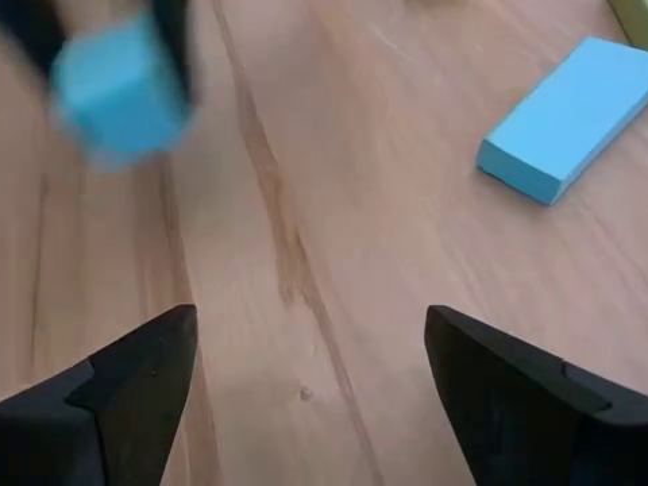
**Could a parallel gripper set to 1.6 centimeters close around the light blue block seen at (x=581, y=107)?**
no

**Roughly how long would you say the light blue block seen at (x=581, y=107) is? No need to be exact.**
about 6 centimeters

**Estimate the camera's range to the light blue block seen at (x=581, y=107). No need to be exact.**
about 15 centimeters

